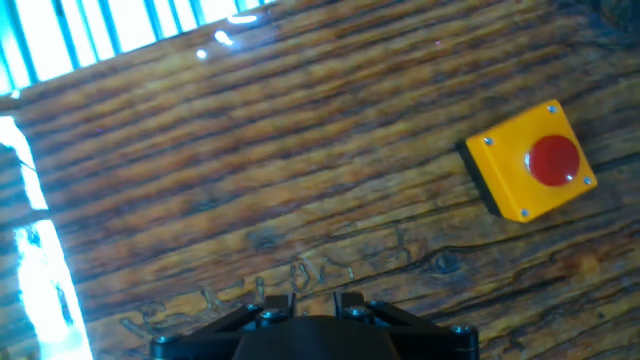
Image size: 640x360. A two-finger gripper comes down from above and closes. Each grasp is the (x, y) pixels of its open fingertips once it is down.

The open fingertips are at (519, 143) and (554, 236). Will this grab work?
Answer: No

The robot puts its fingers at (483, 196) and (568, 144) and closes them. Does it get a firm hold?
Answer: Yes

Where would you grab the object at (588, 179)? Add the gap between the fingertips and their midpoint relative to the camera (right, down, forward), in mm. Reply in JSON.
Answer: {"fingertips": [[474, 180], [571, 147]], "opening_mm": 90, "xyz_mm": [172, -10, 390]}

